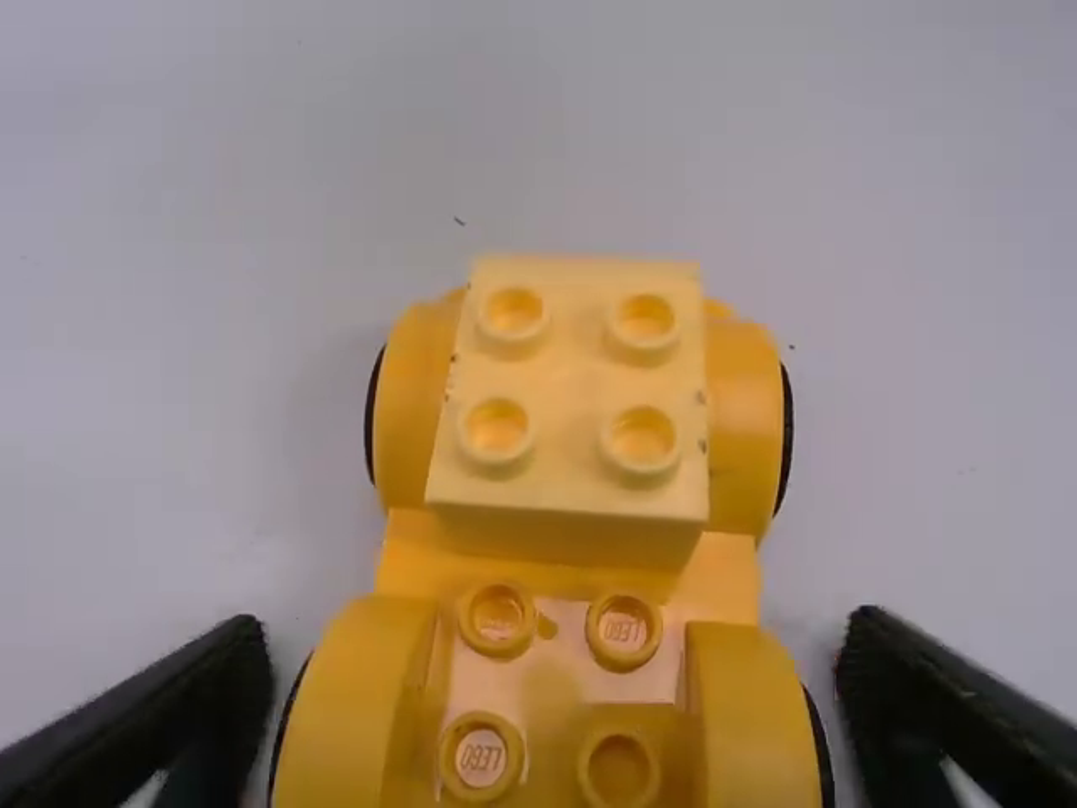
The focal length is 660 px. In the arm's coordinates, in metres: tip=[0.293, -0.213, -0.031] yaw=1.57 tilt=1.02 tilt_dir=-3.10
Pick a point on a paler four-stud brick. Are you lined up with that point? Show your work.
Paler four-stud brick: pixel (572, 396)
Spot straight below the gripper: (556, 648)
Gap right in the picture ≈ 0.005 m
Gap up in the picture ≈ 0.022 m
Picture right, in the arm's axes = (cos(yaw), sin(yaw)) = (cos(1.57), sin(1.57)) = (0.001, 1.000)
Picture up, in the arm's axes = (-sin(yaw), cos(yaw)) = (-1.000, 0.001)
Move = gap right × picture right + gap up × picture up = 0.005 × (0.001, 1.000) + 0.022 × (-1.000, 0.001) = (-0.022, 0.005) m
New position = tip + move = (0.293, -0.213) + (-0.022, 0.005) = (0.271, -0.208) m
Length of the move = √((-0.022)² + 0.005²) = 0.023 m
Lined up (within 0.02 m)? 0.023 ≥ 0.02, so no
